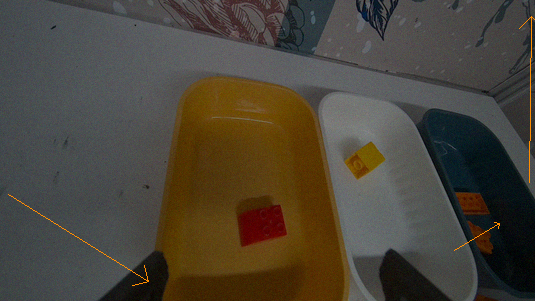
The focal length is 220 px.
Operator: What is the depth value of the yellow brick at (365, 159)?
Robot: ~310 mm.
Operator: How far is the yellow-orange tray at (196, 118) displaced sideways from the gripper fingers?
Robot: 95 mm to the left.
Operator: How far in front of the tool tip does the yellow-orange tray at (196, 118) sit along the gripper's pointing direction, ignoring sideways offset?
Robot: ~197 mm.
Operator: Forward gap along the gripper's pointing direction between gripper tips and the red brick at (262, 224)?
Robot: ~109 mm.
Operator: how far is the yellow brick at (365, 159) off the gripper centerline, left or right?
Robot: 130 mm to the right.
